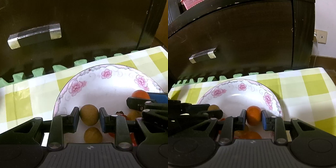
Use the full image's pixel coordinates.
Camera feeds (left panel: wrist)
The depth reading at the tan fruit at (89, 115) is 14.4 centimetres.
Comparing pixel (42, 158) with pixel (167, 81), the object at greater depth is pixel (167, 81).
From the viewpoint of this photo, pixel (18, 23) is 15.2 centimetres away.
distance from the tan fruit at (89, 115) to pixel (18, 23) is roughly 17.7 centimetres
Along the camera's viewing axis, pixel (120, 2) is 16.7 centimetres out.
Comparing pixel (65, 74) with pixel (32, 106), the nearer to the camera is pixel (32, 106).
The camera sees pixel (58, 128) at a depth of 8.3 centimetres.
